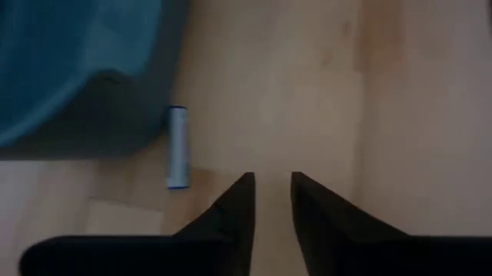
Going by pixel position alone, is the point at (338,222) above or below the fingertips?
below

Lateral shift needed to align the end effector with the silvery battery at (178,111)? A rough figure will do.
5 cm to the left

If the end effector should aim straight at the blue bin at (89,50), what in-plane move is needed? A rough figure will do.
11 cm to the left; 6 cm up

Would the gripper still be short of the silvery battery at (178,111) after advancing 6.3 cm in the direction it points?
no

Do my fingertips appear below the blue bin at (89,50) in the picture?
yes

